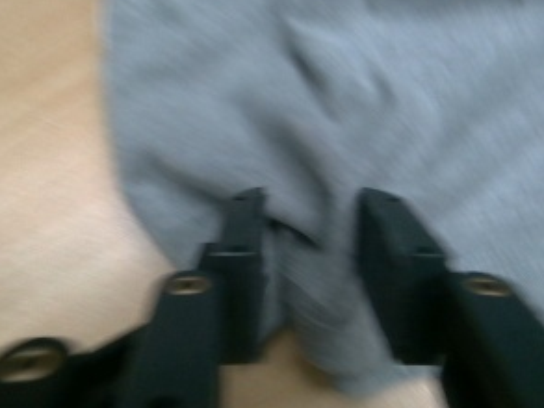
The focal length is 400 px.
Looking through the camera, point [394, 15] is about 160 mm away.
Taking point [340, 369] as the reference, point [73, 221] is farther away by 38 mm.
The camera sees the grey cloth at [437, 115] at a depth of 138 mm.
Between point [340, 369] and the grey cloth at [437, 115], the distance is 90 mm.
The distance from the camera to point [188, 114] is 135 mm.
